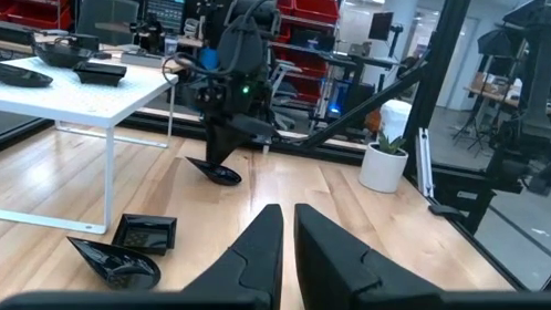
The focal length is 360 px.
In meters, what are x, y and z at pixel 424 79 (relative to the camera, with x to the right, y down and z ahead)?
(0.303, -0.155, 0.749)

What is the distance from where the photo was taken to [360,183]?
696 millimetres

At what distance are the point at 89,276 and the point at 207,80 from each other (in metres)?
0.29

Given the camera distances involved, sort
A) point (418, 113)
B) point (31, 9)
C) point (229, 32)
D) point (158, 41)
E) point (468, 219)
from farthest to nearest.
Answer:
1. point (31, 9)
2. point (158, 41)
3. point (468, 219)
4. point (418, 113)
5. point (229, 32)

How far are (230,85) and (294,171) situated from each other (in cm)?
25.0

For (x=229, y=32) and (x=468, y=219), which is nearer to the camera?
(x=229, y=32)

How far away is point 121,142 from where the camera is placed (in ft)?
2.13

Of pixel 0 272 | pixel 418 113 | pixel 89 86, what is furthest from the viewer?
pixel 418 113

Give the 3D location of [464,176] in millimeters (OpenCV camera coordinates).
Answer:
(419, 48, 815)

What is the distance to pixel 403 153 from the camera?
698 millimetres

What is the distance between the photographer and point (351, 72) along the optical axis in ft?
11.07

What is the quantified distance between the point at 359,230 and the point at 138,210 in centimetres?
30.4

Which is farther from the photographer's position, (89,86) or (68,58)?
(68,58)

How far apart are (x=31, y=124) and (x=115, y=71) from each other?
0.849 feet

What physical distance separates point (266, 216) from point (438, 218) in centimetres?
59.8

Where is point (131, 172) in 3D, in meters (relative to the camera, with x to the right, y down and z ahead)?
(-0.226, 0.027, 0.547)

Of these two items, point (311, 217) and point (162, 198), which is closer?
point (311, 217)

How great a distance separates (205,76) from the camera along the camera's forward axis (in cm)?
50.9

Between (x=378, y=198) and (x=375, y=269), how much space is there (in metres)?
0.60

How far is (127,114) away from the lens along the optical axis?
1.247ft

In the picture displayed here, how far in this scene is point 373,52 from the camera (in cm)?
344.6

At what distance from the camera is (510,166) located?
81.5 cm

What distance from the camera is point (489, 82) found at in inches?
126.64
